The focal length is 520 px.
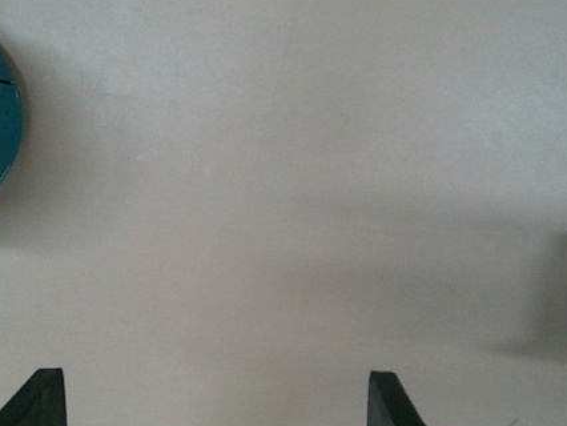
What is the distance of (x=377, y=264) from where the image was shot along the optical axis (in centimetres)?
62.6

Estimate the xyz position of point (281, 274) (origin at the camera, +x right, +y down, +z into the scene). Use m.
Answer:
(-0.003, 0.074, 0.621)

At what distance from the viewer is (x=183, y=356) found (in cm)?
63.0

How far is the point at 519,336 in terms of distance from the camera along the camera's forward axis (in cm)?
65.1

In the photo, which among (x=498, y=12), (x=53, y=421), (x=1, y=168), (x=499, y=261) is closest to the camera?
(x=53, y=421)

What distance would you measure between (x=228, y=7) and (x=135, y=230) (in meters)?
0.277

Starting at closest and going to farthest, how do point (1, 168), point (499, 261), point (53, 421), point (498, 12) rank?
1. point (53, 421)
2. point (1, 168)
3. point (498, 12)
4. point (499, 261)

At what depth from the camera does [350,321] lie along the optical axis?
636 millimetres

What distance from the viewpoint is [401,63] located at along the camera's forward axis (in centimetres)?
59.1

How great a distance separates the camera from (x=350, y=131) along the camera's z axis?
599 mm

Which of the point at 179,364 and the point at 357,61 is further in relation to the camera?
the point at 179,364

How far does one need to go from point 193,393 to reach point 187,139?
315 millimetres

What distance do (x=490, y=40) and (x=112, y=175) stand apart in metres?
0.457

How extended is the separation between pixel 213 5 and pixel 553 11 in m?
0.379

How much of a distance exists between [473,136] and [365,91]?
13.6cm

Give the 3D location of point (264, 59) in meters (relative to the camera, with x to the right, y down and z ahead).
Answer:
(-0.022, -0.173, 0.580)

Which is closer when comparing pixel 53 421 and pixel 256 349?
pixel 53 421

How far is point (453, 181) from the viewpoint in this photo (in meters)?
0.616

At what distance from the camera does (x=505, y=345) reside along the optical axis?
2.139 ft

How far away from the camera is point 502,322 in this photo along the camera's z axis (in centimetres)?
64.7

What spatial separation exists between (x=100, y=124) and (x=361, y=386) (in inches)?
17.62

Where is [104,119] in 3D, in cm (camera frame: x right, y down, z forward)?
(-20.6, -10.8, 57.9)

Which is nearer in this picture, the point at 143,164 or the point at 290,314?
the point at 143,164
